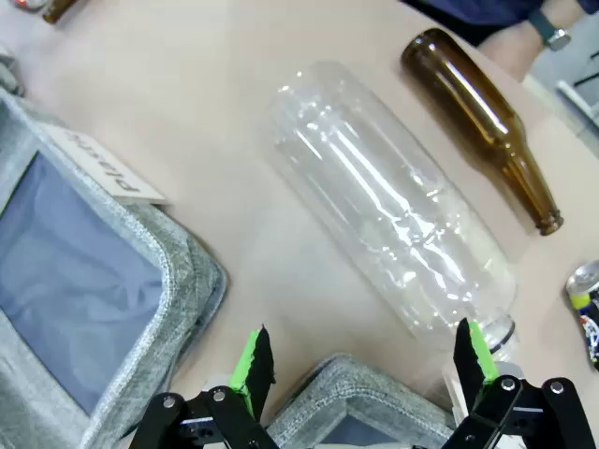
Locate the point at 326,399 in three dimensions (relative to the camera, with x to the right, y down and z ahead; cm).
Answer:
(1.6, 8.4, 15.9)

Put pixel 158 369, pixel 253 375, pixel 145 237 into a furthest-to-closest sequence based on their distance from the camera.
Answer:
pixel 158 369 → pixel 145 237 → pixel 253 375

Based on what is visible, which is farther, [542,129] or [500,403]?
[542,129]

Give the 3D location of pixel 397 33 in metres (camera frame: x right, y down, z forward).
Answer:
(0.098, -0.192, 0.277)

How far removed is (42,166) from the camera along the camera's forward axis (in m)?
0.260

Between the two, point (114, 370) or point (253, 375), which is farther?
point (114, 370)

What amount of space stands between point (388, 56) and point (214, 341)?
0.923ft

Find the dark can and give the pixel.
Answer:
(589,303)

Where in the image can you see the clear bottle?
(393,200)

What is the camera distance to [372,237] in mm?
247

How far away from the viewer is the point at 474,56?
0.271 meters

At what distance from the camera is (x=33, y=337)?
0.772 feet

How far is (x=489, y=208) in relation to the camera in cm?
24.8

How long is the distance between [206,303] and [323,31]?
25.7 centimetres

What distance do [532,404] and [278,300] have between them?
0.615ft

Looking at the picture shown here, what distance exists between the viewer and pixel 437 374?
23.0 cm

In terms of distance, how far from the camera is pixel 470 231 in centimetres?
24.6

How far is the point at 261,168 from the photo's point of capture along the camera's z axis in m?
0.257

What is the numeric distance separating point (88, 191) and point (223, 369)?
0.509 feet
